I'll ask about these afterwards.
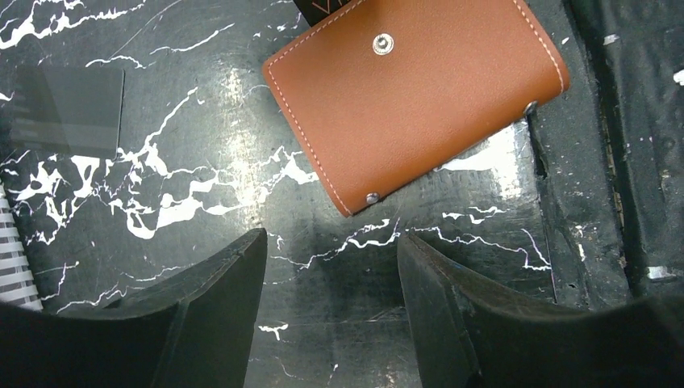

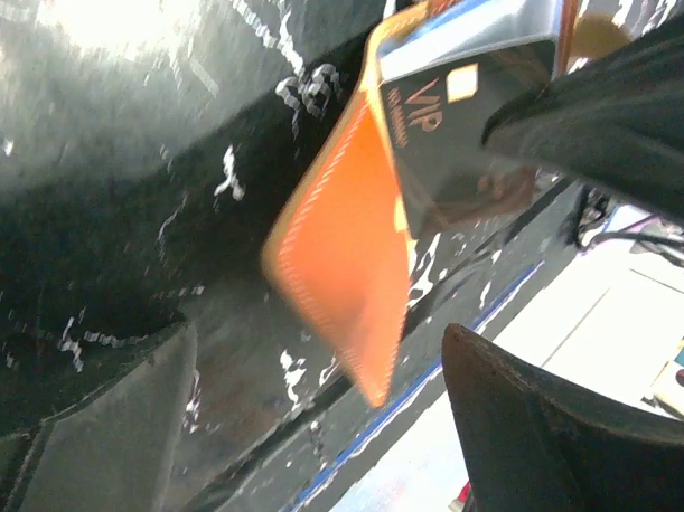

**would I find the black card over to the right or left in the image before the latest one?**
left

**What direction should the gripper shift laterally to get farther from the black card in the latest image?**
left

